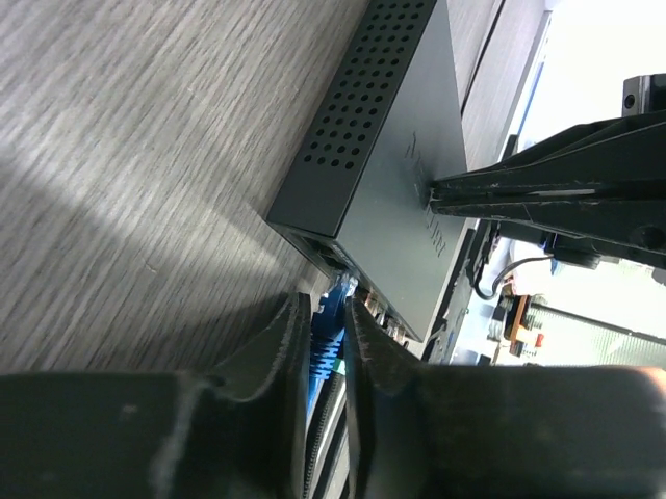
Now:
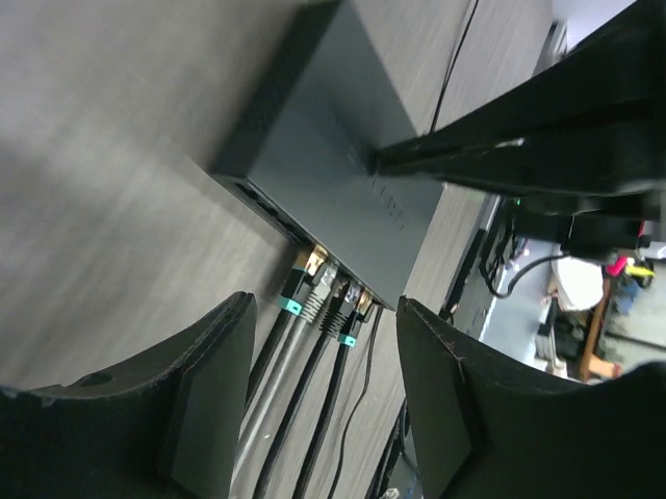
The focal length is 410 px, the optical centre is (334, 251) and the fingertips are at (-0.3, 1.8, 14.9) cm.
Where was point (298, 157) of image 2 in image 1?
[379, 199]
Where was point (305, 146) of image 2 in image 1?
[386, 184]
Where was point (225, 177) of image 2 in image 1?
[292, 230]
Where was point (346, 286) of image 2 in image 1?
[382, 324]
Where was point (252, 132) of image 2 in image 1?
[328, 168]
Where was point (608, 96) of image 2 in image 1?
out of view
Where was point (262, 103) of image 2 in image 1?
[340, 124]
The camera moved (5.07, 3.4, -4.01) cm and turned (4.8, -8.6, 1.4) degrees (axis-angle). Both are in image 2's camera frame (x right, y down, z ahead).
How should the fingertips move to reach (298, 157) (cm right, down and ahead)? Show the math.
Same point in image 1: (379, 199)
Lens distortion: small
Corrected for the turn = (379, 199) rotated by (-4.8, 8.6, -1.4) degrees = (441, 231)
Disparity in x = 441 - 298 = 143 px
Pixels from centre = 441 - 334 = 107 px
Depth = (focal length × move right - pixels from centre × move ahead) / disparity = (410 × 5.07 - 107 × (-4.01)) / 143 = (2078.7 - (-429.07)) / 143 = 2507.77 / 143 = 17.5 cm
Right of the camera = (x - centre x) × depth / focal length = (298 - 334) × 17.5 / 410 = -1.5 cm
Down from the camera = (y - centre y) × depth / focal length = (157 - 251) × 17.5 / 410 = -4.0 cm
From the fingertips = (right, down, depth) - fingertips = (-1.5, -4.0, 17.5) - (-0.3, 1.8, 14.9) = (-1.2, -5.8, 2.6) cm
Between the fingers? no
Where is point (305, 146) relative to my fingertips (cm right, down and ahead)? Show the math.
Same point in image 1: (386, 184)
Lens distortion: small
Corrected for the turn = (386, 184) rotated by (-4.8, 8.6, -1.4) degrees = (448, 215)
Disparity in x = 448 - 305 = 143 px
Pixels from centre = 448 - 334 = 114 px
Depth = (focal length × move right - pixels from centre × move ahead) / disparity = (410 × 5.07 - 114 × (-4.01)) / 143 = (2078.7 - (-457.14)) / 143 = 2535.84 / 143 = 17.7 cm
Right of the camera = (x - centre x) × depth / focal length = (305 - 334) × 17.7 / 410 = -1.3 cm
Down from the camera = (y - centre y) × depth / focal length = (146 - 251) × 17.7 / 410 = -4.5 cm
From the fingertips = (right, down, depth) - fingertips = (-1.3, -4.5, 17.7) - (-0.3, 1.8, 14.9) = (-1.0, -6.3, 2.8) cm
Between the fingers? no
